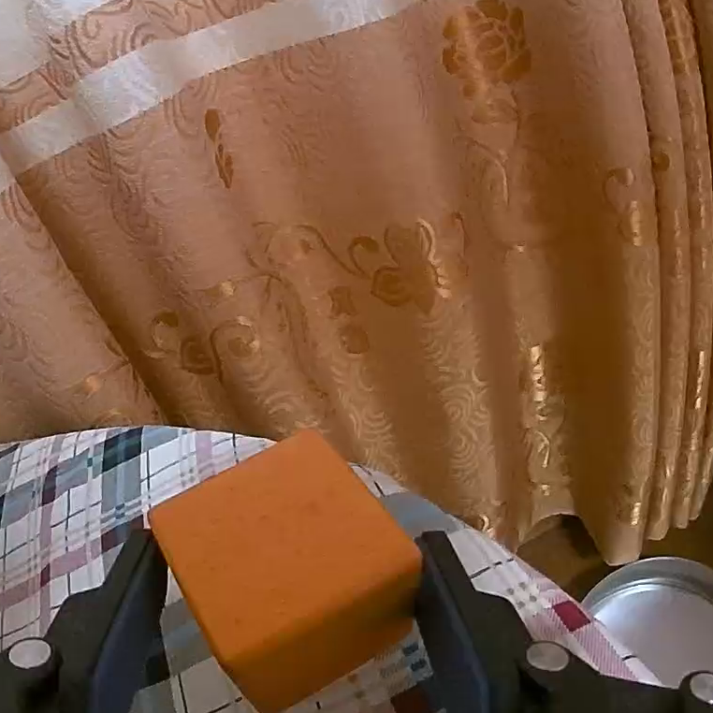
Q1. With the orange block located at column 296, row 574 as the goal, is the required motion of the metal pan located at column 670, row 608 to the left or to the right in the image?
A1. Left.

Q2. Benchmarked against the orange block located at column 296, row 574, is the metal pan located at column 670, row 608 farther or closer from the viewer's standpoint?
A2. Farther.

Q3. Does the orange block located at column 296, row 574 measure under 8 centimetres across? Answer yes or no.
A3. Yes.

